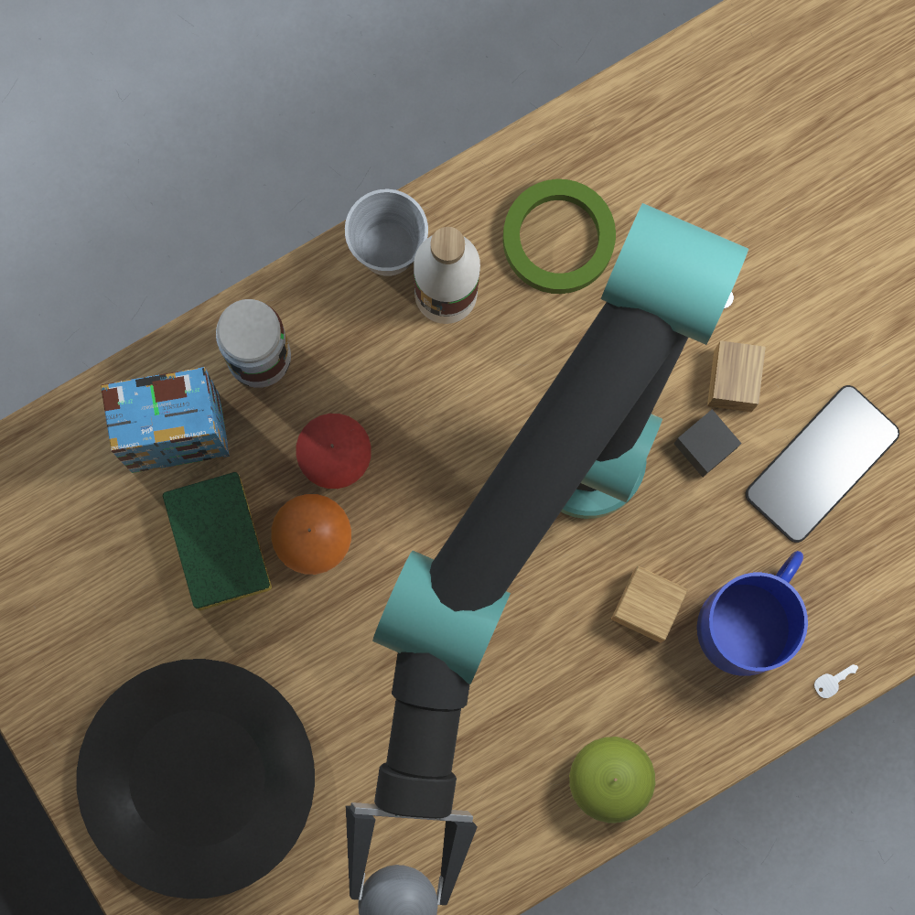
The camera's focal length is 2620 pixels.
Which is at a greater distance from the camera, pixel column 124, row 145 or the box at column 165, row 420?
=> Of pixel column 124, row 145 and the box at column 165, row 420, the one farther from the camera is pixel column 124, row 145.
From the plate at column 195, row 779, how far is the block at column 707, row 443? No need to be exact.
=> The 3D distance between the plate at column 195, row 779 and the block at column 707, row 443 comes to 2 ft.
How far away from the viewer does the plate at column 195, row 779 sit? No need to be exact.
=> The depth at the plate at column 195, row 779 is 8 ft.
Compute the depth of the block at column 707, row 443 in camera coordinates. No need to be exact.
=> Relative to the camera, the block at column 707, row 443 sits at a depth of 8 ft.
pixel column 758, row 359 vs pixel column 677, row 831, which is further away
=> Ranking pixel column 758, row 359 and pixel column 677, row 831 by depth, the farther comes out as pixel column 677, row 831.
Is the gap between the camera and pixel column 182, row 306 smaller than 18 ft? Write 1 for yes and 0 for no.
=> 1
Say how far pixel column 124, row 145 is from pixel column 272, row 834. No need to be exact.
=> A string stretched from pixel column 124, row 145 to pixel column 272, row 834 would measure 4 ft.
